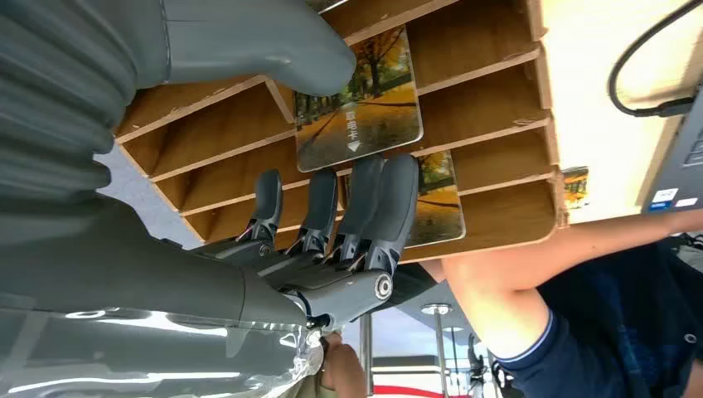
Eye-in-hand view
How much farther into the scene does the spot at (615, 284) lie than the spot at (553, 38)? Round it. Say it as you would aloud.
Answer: Fifteen inches
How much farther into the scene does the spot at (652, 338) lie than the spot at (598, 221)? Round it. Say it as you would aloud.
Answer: Six inches
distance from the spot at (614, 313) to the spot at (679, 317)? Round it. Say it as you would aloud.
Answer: Three inches
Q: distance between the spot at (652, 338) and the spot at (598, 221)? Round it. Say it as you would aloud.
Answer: Twelve inches
